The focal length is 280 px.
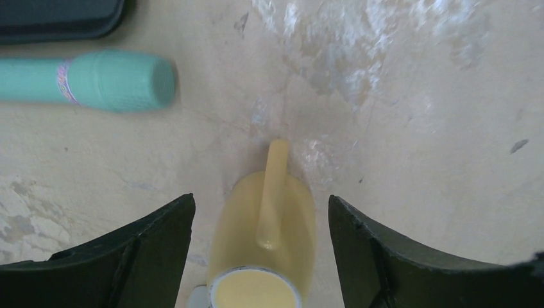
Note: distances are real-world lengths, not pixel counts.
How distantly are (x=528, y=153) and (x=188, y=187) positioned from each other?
0.289 meters

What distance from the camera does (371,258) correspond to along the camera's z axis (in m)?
0.085

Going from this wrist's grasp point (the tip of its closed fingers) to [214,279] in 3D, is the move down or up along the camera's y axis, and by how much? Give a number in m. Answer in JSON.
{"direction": "down", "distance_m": 0.048}

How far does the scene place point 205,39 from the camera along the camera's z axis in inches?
8.21

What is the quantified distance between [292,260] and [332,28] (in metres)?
0.162

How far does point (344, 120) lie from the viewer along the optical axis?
222mm

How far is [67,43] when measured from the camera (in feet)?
0.693

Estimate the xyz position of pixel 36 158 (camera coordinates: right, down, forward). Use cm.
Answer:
(-22.6, 0.2, 25.7)

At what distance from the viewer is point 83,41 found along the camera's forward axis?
0.211 metres

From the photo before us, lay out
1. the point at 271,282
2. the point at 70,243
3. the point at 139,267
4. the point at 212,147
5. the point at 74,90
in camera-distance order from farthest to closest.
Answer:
the point at 70,243 → the point at 212,147 → the point at 74,90 → the point at 271,282 → the point at 139,267

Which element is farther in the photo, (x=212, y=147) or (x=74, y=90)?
(x=212, y=147)

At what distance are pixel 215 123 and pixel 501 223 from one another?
267 millimetres

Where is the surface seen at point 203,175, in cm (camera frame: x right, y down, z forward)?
(-6.6, 1.7, 25.0)

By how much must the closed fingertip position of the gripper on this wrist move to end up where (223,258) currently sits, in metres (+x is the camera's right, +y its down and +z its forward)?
(-0.024, 0.037, 0.017)

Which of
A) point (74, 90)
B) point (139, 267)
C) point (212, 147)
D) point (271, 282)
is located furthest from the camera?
point (212, 147)

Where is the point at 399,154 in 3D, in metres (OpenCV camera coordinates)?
(0.102, -0.001, 0.229)

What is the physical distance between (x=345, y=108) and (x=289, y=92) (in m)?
0.046

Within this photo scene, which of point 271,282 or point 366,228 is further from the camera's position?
point 271,282

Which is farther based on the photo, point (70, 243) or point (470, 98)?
point (70, 243)

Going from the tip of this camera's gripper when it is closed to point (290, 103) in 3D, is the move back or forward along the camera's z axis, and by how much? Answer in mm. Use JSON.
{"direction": "forward", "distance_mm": 73}

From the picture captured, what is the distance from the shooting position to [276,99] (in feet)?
0.724

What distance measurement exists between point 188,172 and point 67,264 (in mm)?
191

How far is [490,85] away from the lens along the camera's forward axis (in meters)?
0.204

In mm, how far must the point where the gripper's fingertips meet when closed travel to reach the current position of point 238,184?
90

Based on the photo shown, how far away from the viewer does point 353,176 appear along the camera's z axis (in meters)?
0.239

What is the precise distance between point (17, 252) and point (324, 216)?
0.339m

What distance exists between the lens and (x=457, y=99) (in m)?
0.210
